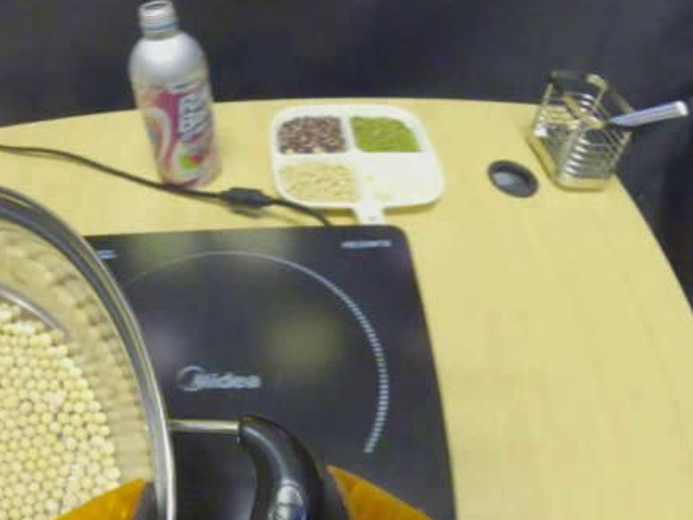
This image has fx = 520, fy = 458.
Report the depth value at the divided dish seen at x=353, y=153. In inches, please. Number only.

19.3

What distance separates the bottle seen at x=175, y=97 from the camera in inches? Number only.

14.9

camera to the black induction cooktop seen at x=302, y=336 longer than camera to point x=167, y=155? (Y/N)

N

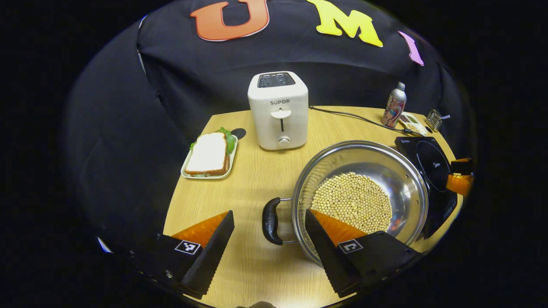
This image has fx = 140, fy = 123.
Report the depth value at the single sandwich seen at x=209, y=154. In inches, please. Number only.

11.8

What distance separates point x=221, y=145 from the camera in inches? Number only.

12.5

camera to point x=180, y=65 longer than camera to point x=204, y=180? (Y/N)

Y

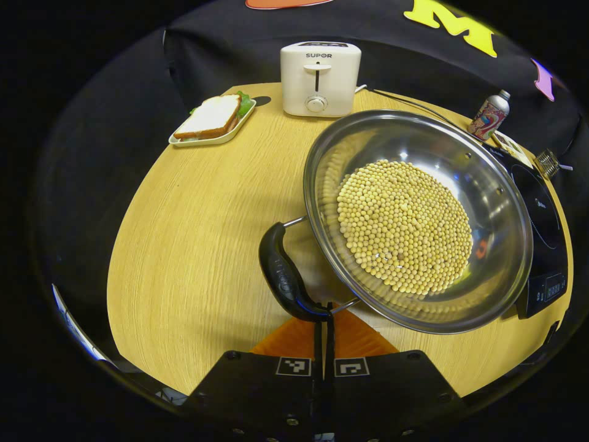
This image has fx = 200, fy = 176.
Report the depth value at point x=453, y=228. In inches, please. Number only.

7.3

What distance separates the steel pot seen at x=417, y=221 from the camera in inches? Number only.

7.7

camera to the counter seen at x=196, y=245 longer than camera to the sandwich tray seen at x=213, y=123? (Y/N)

N

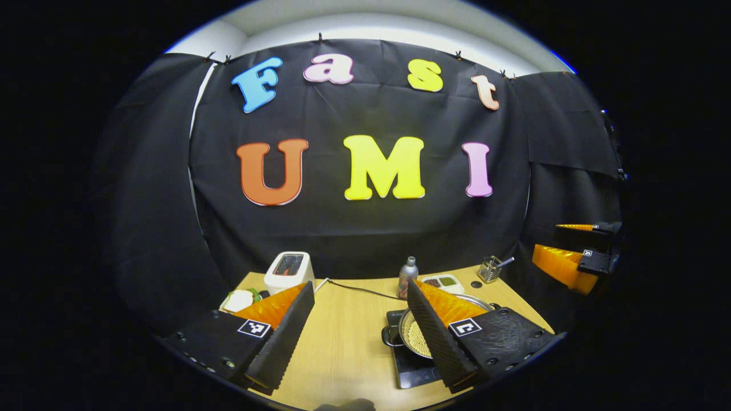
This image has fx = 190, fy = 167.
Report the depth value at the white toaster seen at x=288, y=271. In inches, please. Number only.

18.7

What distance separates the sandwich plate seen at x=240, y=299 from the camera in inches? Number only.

16.3

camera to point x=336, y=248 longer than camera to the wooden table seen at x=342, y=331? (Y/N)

Y

